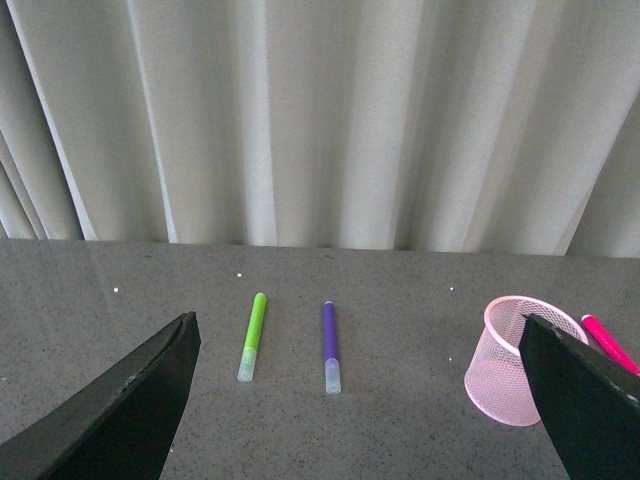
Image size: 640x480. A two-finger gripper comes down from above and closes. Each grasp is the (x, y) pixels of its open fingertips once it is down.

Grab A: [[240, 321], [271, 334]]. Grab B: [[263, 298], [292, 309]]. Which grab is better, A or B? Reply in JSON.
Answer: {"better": "A", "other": "finger_hits_object"}

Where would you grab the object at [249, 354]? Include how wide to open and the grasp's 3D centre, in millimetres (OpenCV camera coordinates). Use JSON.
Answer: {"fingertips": [[240, 333], [269, 334]], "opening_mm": 35, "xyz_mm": [-78, 106, 480]}

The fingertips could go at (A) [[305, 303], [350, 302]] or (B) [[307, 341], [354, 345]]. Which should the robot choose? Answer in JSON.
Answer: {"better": "B", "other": "misses"}

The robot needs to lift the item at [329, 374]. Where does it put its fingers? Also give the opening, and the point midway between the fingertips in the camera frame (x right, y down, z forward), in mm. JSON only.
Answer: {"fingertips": [[314, 344], [347, 345]], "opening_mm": 38, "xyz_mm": [13, 117, 471]}

